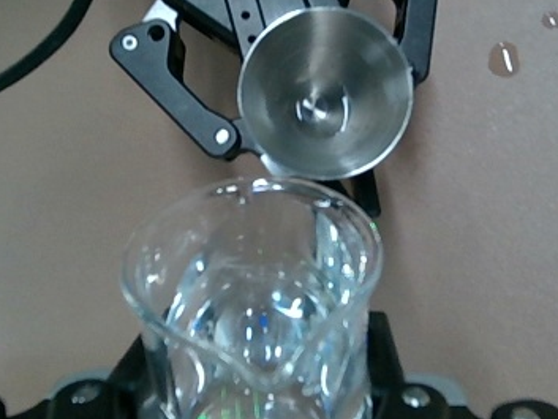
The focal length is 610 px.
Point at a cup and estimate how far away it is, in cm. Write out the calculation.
Position in the image: (252, 277)
Edges: (143, 338), (364, 338)
Apparent size = 364 - 143 = 221 px
True size ≈ 4.6 cm
Distance = focal length * true size / apparent size = 610 * 4.6 / 221 = 12.7 cm
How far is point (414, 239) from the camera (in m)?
0.292
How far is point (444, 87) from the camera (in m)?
0.303
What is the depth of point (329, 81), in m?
0.170
